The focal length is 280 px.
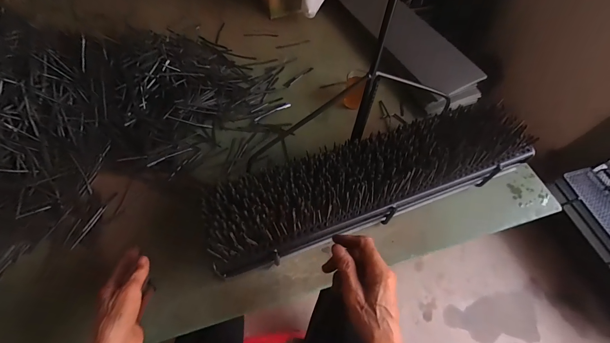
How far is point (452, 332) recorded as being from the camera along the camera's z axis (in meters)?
1.010

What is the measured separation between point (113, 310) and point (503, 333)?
123.5 centimetres

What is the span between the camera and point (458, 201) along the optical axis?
0.572m

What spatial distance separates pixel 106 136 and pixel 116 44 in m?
0.216

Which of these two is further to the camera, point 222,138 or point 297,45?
point 297,45

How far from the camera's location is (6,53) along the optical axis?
504mm

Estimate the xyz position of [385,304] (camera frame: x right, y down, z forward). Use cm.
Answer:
(9.0, 14.8, 31.1)

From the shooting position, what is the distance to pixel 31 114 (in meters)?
0.543

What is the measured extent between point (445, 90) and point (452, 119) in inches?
7.46

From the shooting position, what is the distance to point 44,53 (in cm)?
55.6

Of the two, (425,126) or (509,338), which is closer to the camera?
(425,126)

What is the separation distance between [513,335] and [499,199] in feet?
2.541

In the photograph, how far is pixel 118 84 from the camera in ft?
1.996

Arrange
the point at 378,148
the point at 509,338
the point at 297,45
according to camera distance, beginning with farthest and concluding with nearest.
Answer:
the point at 509,338 > the point at 297,45 > the point at 378,148

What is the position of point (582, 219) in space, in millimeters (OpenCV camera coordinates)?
(993, 173, 1002)

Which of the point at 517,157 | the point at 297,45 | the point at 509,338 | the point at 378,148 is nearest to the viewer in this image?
the point at 378,148

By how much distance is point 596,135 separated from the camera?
108.1 cm

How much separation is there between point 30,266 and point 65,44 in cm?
47.2

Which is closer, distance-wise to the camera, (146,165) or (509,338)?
(146,165)

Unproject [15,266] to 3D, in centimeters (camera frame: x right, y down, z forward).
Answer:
(-50.9, 16.6, 49.0)

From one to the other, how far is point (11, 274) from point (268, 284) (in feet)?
1.469

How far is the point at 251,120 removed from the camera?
654 millimetres

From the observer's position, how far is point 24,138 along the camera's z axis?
1.845 ft
